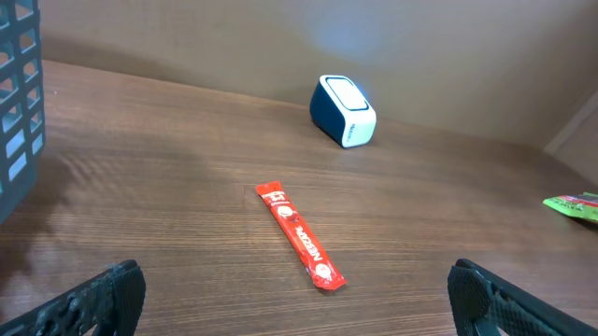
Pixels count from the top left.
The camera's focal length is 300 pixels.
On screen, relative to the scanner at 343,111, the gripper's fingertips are lower.
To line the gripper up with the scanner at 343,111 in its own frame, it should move 3in right and 3in down.
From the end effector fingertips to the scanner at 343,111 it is 18in.
